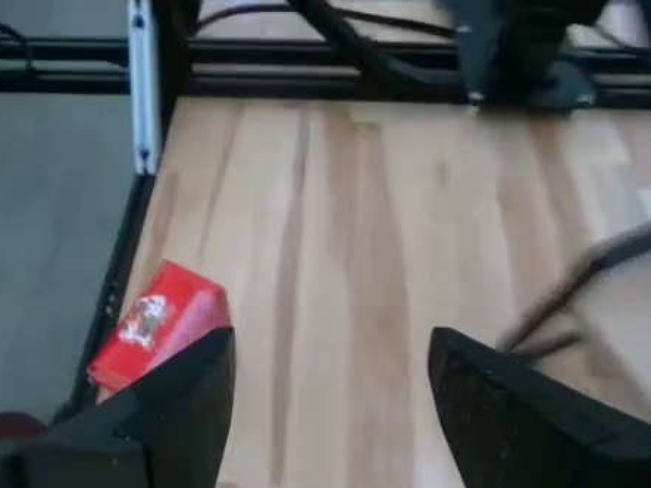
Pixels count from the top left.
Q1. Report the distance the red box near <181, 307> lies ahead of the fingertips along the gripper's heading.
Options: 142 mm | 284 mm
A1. 142 mm

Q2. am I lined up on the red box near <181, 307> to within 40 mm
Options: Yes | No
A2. No

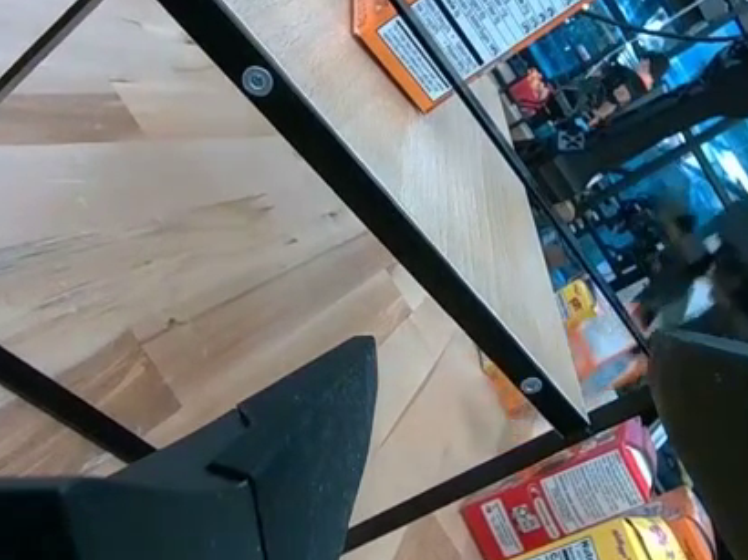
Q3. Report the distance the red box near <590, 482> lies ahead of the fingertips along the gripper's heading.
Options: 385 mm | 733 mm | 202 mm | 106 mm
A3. 202 mm

